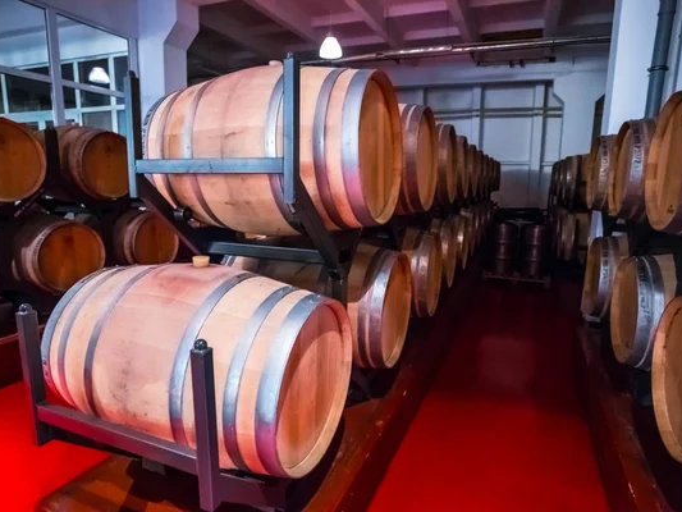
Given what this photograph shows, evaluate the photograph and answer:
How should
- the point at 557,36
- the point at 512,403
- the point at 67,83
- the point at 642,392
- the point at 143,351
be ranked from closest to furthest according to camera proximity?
the point at 143,351
the point at 642,392
the point at 512,403
the point at 67,83
the point at 557,36

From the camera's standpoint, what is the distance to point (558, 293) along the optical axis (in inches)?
236

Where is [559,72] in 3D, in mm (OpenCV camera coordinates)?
(4484, -3760, 8967)

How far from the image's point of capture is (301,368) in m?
1.51

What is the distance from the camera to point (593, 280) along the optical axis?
11.0ft

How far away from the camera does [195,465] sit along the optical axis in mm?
1296

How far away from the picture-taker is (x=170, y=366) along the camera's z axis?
54.2 inches

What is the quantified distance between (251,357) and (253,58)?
10469mm

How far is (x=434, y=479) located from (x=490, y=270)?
193 inches

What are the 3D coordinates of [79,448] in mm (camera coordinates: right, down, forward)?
(-1481, 1095, 2589)

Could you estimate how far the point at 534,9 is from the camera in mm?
6990

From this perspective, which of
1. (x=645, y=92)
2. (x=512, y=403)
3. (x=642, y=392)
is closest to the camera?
(x=642, y=392)

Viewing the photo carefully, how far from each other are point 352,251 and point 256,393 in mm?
958

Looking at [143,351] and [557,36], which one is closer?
[143,351]

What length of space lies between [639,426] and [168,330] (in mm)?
2272

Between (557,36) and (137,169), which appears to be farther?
(557,36)

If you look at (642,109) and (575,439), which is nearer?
(575,439)

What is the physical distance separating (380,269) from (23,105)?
772cm

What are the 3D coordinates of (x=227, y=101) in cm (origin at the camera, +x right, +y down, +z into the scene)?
(-44, -60, 176)

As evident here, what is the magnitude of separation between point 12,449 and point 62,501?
119 centimetres

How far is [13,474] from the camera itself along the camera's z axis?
7.73ft

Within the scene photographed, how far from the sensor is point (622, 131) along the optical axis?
122 inches

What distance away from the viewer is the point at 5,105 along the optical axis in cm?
744
